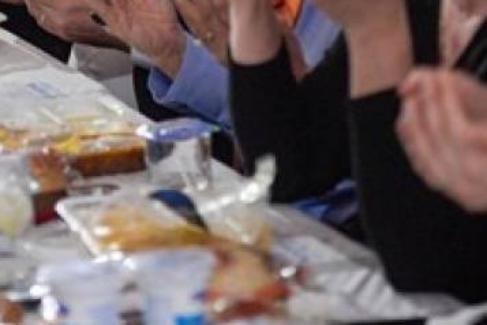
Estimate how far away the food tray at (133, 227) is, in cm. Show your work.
Endpoints: (57, 206), (210, 242)
True size ≈ 16.0 cm
Size in pixels = √((210 − 57)² + (242 − 206)²) = 157 px
Focal length ≈ 2100 px
Depth = focal length × true size ÷ size in pixels = 2100 × 16.0 ÷ 157 = 214.0 cm
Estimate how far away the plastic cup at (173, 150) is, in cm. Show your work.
Endpoints: (182, 118), (182, 190)
True size ≈ 8.0 cm
Size in pixels = 190 − 118 = 72 px
Depth = focal length × true size ÷ size in pixels = 2100 × 8.0 ÷ 72 = 233.3 cm
